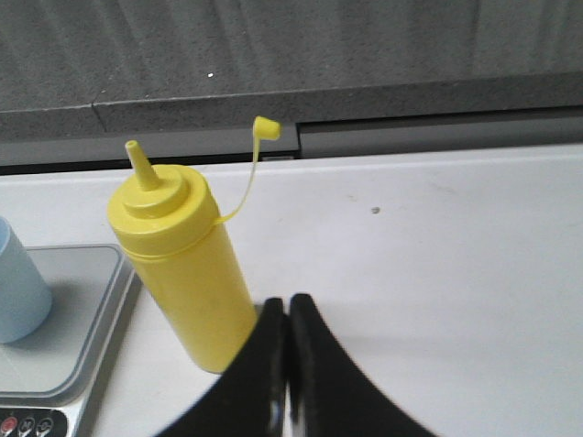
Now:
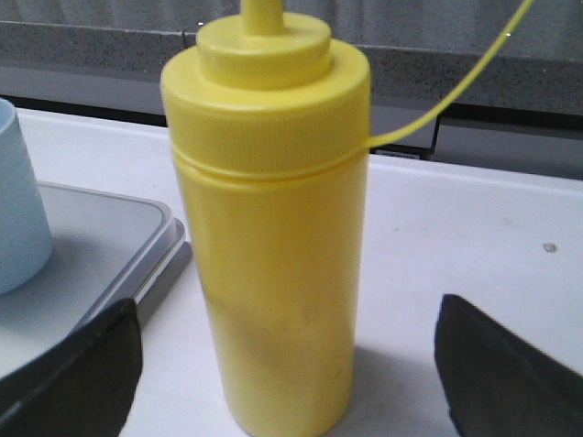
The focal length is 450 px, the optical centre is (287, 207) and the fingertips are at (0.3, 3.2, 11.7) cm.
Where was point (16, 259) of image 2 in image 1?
[33, 311]
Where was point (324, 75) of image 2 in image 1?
[185, 201]
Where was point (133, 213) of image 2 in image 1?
[96, 257]
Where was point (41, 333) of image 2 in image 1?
[67, 350]
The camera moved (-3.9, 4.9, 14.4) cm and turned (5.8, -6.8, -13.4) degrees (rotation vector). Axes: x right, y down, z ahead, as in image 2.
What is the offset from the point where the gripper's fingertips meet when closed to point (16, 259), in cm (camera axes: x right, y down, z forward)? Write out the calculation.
In image 1: (33, 311)
Lens distortion: small
Corrected for the turn = (33, 311) rotated by (-5.8, 6.8, 13.4) degrees = (73, 298)
Parallax in x = 73 - 16 = 57 px
Pixels from centre = 73 - 287 = -214 px
Depth = (focal length · move right - pixels from centre · move ahead) / parallax = (450 · (-3.9) - (-214) · 14.4) / 57 = (-1755 - (-3081.6)) / 57 = 1326.6 / 57 = 23.3 cm
Right of the camera ≈ -13.9 cm
Down from the camera ≈ 2.7 cm
From the fingertips = (right, down, depth) - fingertips = (-13.9, 2.7, 23.3) - (0.3, 3.2, 11.7) = (-14.2, -0.5, 11.6) cm
Is that point where the fingertips would close? no
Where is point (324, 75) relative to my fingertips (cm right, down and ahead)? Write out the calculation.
In image 1: (185, 201)
Lens distortion: small
Corrected for the turn = (185, 201) rotated by (-5.8, 6.8, 13.4) degrees = (238, 229)
Parallax in y = 229 - 75 = 154 px
Pixels from centre = 229 - 207 = 22 px
Depth = (focal length · move down - pixels from centre · move ahead) / parallax = (450 · 4.9 - 22 · 14.4) / 154 = (2205 - 316.8) / 154 = 1888.2 / 154 = 12.3 cm
Right of the camera = (x - centre x) · depth / focal length = (324 - 287) · 12.3 / 450 = 1.0 cm
Down from the camera = (y - centre y) · depth / focal length = (75 - 207) · 12.3 / 450 = -3.6 cm
From the fingertips = (right, down, depth) - fingertips = (1.0, -3.6, 12.3) - (0.3, 3.2, 11.7) = (0.7, -6.8, 0.6) cm
Is that point where the fingertips would close? no
